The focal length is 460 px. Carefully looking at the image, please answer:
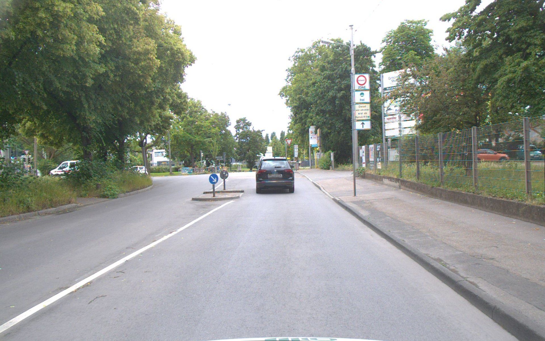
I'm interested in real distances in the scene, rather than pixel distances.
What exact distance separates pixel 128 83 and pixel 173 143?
47391 millimetres

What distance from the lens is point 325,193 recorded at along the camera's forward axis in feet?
68.9

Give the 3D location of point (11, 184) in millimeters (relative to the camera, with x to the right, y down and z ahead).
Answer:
(-9548, 572, 16485)

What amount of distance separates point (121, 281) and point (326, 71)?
49795 millimetres

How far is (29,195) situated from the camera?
50.4ft

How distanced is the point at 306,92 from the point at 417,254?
4986 cm

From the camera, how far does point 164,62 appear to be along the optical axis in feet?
81.0

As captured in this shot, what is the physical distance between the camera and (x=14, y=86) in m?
16.6

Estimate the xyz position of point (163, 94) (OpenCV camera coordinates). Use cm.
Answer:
(-731, -450, 2956)

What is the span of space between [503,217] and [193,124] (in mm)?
67538

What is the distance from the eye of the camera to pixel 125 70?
22.1m

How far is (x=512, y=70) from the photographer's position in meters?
12.8

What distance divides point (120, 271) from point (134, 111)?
95.4 ft

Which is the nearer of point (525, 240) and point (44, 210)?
point (525, 240)

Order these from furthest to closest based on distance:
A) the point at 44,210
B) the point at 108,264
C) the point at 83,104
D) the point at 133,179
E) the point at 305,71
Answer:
the point at 305,71 > the point at 133,179 > the point at 83,104 > the point at 44,210 > the point at 108,264

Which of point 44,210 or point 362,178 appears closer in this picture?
point 44,210

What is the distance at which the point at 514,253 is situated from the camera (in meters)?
6.74

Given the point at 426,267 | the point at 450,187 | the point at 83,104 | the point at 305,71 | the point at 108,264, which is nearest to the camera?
the point at 426,267

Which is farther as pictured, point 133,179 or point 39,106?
point 133,179

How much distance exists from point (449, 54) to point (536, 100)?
2.83 meters

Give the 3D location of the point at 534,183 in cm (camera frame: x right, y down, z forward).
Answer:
(553, 33, 987)

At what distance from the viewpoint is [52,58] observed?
17451mm

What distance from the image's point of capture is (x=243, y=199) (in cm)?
1819
